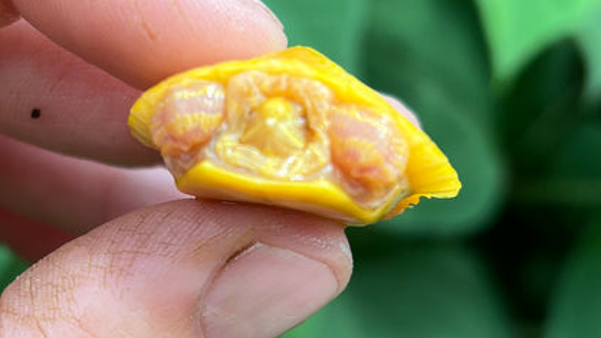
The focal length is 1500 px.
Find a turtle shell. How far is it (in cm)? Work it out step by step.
Location: (292, 140)
Edges: (135, 105), (455, 173)
Size in pixels = √((455 − 135)² + (173 − 105)²) = 327 px
Actual size ≈ 3.6 cm
Depth = focal length × actual size / size in pixels = 1500 × 3.6 / 327 = 16.5 cm
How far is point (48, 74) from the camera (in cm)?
22.4
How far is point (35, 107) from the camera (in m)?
0.23
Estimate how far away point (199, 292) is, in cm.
17.8
